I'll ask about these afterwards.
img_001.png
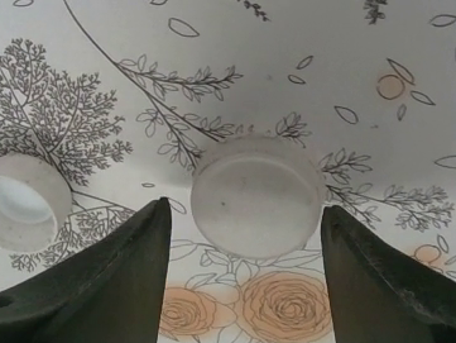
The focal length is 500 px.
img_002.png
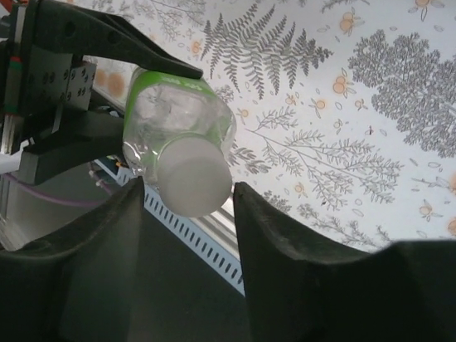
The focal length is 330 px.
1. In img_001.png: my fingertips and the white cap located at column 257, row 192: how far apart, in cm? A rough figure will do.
1 cm.
